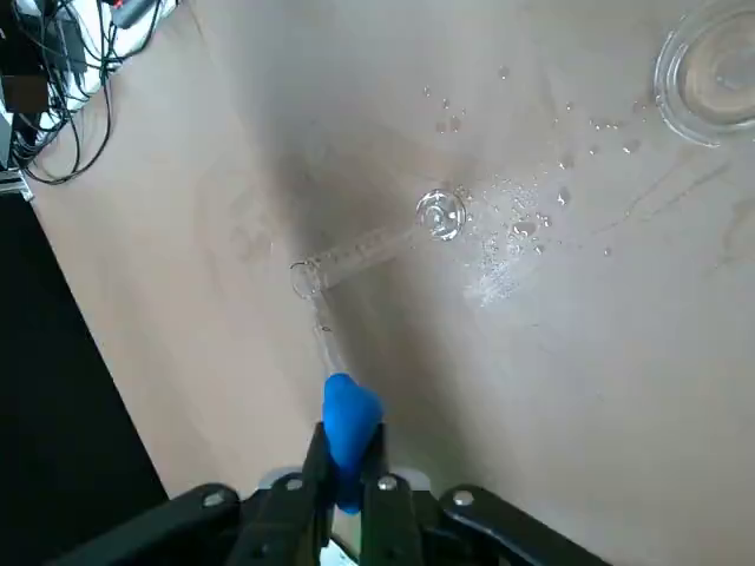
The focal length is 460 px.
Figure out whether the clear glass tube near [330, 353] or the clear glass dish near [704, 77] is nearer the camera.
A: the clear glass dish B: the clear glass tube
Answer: A
